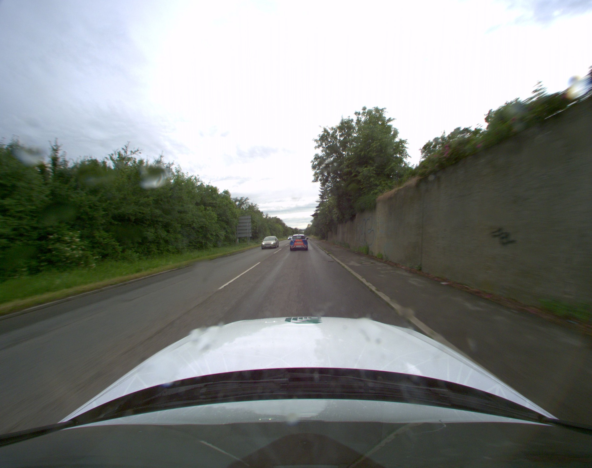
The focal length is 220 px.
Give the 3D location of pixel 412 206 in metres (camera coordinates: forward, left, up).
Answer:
(8.42, -4.27, 0.97)

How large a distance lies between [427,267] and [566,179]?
419 cm

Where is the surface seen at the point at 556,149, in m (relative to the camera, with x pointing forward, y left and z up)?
(3.62, -4.19, 1.34)

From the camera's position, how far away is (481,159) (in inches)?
204

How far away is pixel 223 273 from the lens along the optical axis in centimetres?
930

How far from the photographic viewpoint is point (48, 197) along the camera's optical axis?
9.80m

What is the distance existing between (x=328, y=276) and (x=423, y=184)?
4601 millimetres

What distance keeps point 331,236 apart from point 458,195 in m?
27.2

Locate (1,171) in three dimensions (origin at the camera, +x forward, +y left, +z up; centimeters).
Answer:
(829, 1117, 226)

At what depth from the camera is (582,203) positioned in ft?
10.7

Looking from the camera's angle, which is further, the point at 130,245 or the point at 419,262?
the point at 130,245

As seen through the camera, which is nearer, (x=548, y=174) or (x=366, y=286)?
(x=548, y=174)

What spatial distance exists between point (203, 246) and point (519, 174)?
2555 centimetres

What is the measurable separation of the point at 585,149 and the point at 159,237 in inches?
815

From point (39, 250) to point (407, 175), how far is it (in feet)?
57.1

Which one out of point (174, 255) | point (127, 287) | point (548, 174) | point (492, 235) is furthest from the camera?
point (174, 255)

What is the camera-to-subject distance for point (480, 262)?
16.5ft

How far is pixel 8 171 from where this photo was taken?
8.32 metres

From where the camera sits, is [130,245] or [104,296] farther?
[130,245]

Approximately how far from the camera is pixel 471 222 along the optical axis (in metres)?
5.41

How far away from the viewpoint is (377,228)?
40.5 feet

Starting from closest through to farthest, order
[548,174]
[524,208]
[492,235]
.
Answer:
[548,174] < [524,208] < [492,235]

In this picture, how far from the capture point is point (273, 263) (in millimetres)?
11642
